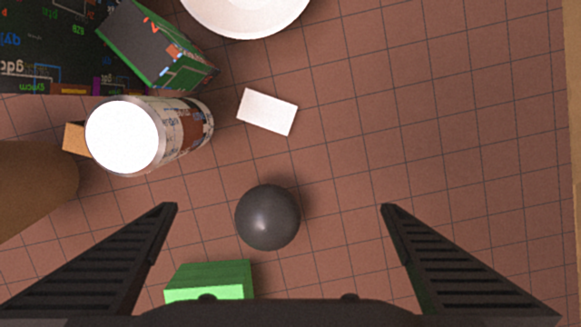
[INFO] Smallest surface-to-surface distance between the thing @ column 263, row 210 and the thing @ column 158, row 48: 108 mm
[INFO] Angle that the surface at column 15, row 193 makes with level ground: 85 deg
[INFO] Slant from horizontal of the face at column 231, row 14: 50 deg
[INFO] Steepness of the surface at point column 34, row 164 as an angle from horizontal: 83 deg
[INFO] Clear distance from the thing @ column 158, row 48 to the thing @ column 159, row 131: 8 mm
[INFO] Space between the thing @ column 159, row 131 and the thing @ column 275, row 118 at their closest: 24 mm
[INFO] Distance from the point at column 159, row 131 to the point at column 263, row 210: 120 mm
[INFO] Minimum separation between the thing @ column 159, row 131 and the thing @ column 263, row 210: 63 mm
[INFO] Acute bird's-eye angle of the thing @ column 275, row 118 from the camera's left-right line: 20 deg
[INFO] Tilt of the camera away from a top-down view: 11 deg
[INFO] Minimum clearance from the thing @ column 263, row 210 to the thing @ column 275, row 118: 51 mm
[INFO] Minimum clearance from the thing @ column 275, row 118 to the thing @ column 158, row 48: 30 mm
